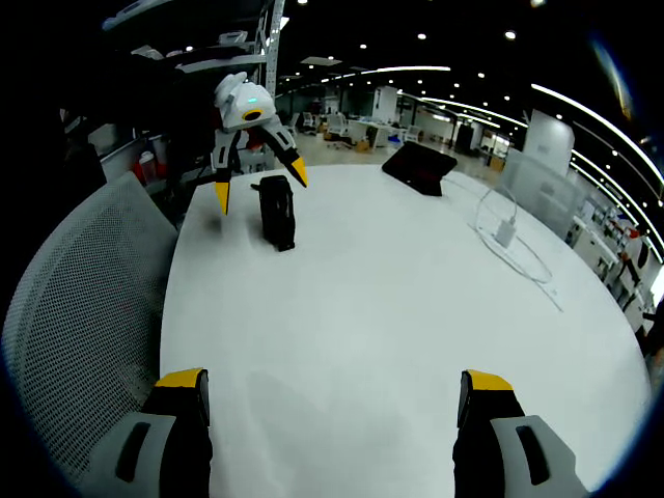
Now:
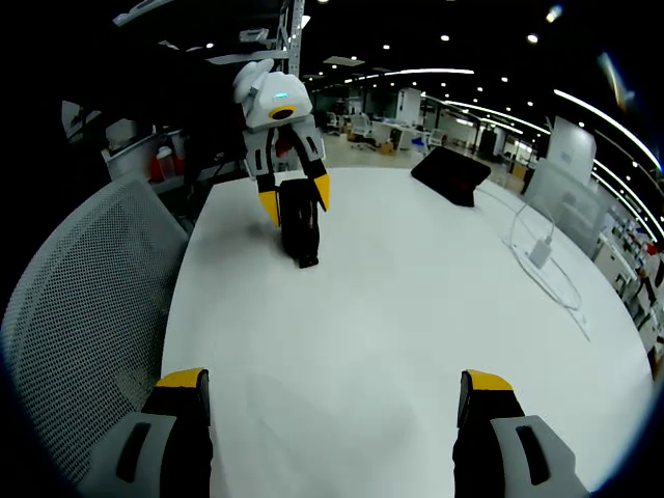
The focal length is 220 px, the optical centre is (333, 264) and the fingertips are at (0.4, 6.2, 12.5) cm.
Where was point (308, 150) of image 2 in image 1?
[280, 142]
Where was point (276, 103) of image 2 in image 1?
[248, 106]
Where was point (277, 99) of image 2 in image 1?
[249, 103]
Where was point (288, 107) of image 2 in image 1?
[257, 110]
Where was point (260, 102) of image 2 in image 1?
[237, 105]
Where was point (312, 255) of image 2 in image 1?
[289, 240]
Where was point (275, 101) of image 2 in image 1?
[247, 105]
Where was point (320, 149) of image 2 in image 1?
[290, 141]
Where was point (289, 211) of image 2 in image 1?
[268, 203]
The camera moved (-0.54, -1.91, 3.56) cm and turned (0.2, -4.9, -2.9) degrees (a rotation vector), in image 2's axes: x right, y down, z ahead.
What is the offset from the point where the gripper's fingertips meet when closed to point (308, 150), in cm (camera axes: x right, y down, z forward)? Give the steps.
In image 1: (280, 142)
Lens distortion: too large to triangulate
Depth ≈ 24.8 cm
Right of the camera ≈ -3.1 cm
Down from the camera ≈ -14.2 cm
Offset = (right, down, depth) - fingertips = (-3.1, -14.2, 24.8) - (0.4, 6.2, 12.5) = (-3.5, -20.4, 12.3) cm
Between the fingers? no
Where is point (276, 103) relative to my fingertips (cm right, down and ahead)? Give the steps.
In image 1: (248, 106)
Lens distortion: too large to triangulate
Depth ≈ 18.0 cm
Right of the camera ≈ -6.0 cm
Down from the camera ≈ -16.9 cm
Offset = (right, down, depth) - fingertips = (-6.0, -16.9, 18.0) - (0.4, 6.2, 12.5) = (-6.4, -23.1, 5.5) cm
Between the fingers? no
